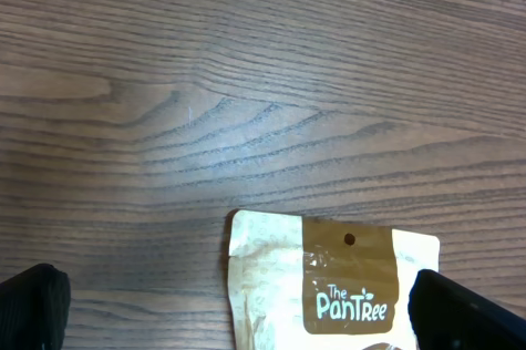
What's the along-axis gap between the gripper tips and the packet at (321, 275) (mm)?
Answer: 90 mm.
Is the packet at (321, 275) located at the right of the gripper, in this picture?
Answer: Yes.
